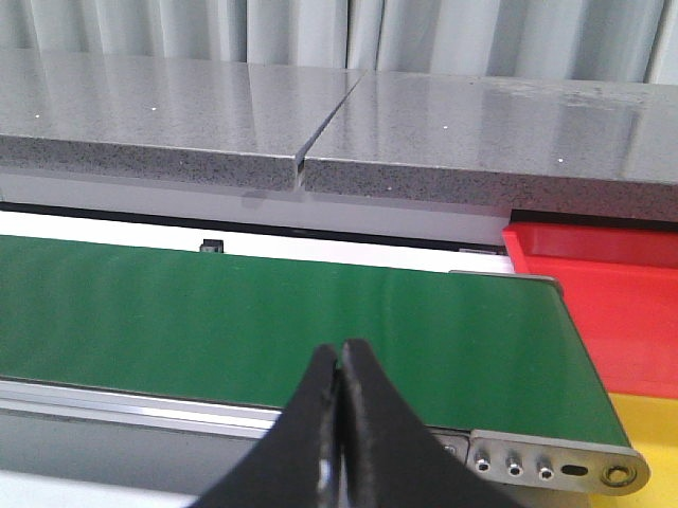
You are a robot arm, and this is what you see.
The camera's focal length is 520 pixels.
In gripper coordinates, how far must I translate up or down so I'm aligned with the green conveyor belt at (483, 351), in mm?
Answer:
Down 94 mm
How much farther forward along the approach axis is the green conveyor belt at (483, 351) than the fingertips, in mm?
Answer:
159 mm
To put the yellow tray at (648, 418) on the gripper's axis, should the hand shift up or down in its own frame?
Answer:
Down
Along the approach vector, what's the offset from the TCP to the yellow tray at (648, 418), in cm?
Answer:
16.4 cm
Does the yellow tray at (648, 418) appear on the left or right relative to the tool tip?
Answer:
Right
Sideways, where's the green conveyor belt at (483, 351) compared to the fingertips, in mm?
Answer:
Right 83 mm
